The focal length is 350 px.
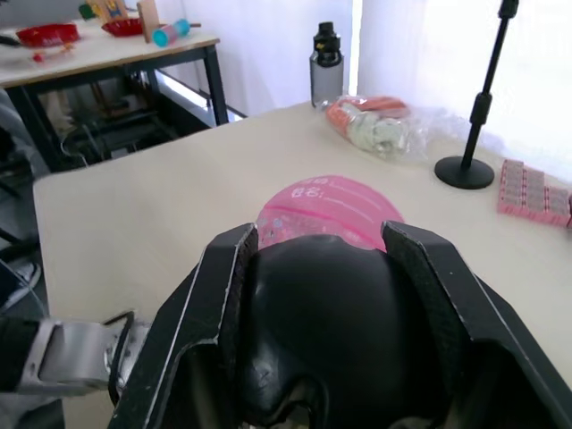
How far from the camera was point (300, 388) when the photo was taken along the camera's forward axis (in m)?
0.061

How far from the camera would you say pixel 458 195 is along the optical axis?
1.910ft

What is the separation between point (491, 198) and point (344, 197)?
14.55 inches

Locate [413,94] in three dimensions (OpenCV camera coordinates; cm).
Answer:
(31.9, -29.8, 88.5)

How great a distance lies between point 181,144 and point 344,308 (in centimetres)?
80.4

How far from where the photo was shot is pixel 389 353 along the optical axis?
0.062 metres

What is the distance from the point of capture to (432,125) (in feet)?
2.134

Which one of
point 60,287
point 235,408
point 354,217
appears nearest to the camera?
point 235,408

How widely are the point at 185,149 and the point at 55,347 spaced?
559mm

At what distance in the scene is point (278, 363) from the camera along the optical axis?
6.2 centimetres

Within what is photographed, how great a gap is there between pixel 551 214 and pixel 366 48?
0.662m

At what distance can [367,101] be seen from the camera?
77.6cm

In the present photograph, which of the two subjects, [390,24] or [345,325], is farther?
[390,24]

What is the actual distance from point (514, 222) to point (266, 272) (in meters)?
0.565

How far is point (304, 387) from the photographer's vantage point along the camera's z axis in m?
0.061

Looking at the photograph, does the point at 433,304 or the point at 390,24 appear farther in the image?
the point at 390,24

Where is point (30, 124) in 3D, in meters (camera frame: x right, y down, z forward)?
(-0.895, -0.301, 1.194)

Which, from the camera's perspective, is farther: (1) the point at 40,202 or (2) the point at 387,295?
(1) the point at 40,202

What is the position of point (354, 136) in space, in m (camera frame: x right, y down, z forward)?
(0.135, -0.153, 0.710)

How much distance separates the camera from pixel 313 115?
87.6cm

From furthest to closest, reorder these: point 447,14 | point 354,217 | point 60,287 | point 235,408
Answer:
1. point 447,14
2. point 60,287
3. point 354,217
4. point 235,408

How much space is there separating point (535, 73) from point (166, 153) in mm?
751

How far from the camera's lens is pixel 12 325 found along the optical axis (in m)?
0.274
